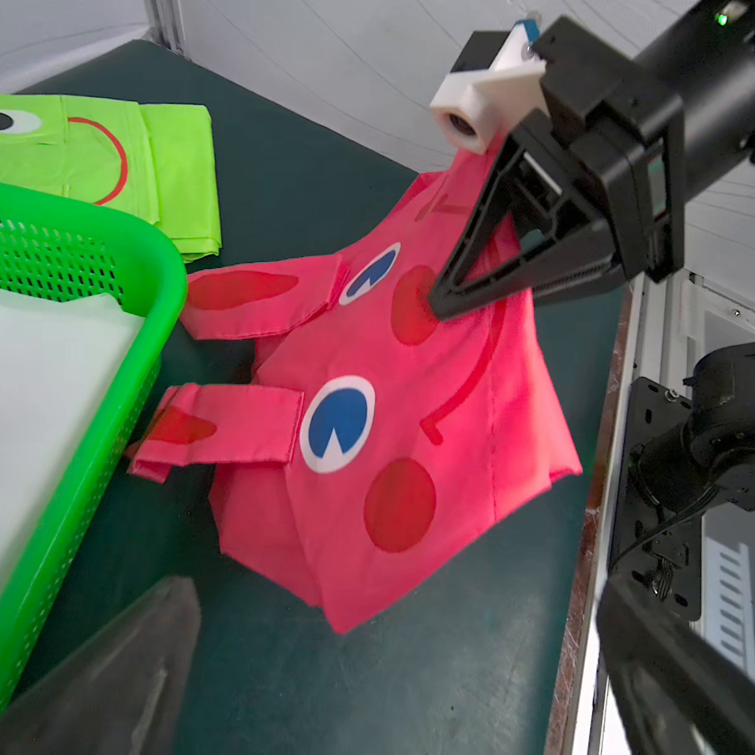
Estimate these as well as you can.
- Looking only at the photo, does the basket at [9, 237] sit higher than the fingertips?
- Yes.
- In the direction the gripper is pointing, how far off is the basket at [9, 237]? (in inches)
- About 9.5 inches.
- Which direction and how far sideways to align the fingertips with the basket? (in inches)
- 10.8 inches to the left.
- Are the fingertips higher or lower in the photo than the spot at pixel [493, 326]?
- Lower.
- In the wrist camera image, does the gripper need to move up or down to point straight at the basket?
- Up.
